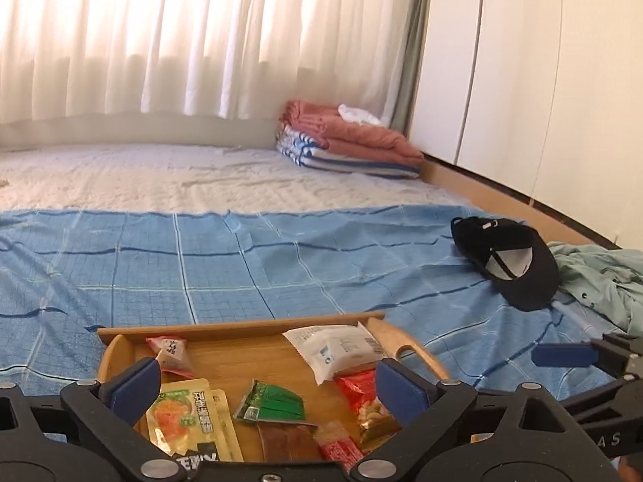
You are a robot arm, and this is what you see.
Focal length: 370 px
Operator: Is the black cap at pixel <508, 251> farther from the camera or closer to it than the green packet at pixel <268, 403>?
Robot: Farther.
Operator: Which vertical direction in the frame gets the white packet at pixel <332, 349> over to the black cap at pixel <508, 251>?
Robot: Up.
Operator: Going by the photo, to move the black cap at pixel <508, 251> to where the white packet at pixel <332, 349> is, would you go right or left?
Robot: Left.
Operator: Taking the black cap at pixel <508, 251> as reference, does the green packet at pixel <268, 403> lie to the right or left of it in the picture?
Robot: Left.
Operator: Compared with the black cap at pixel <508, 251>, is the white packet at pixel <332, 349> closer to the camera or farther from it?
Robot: Closer.
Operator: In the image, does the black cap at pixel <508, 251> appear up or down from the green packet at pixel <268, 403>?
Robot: Up.
